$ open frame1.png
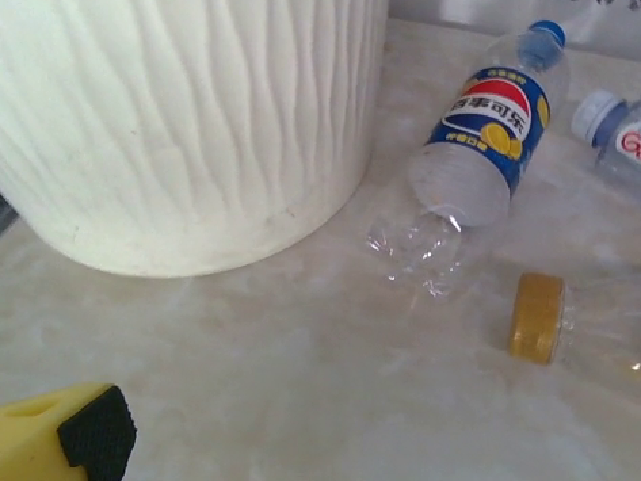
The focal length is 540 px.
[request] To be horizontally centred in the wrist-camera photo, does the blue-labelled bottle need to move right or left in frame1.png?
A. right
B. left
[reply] B
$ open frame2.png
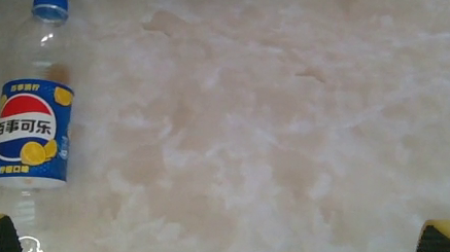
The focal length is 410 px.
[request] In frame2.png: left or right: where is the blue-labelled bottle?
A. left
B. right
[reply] A
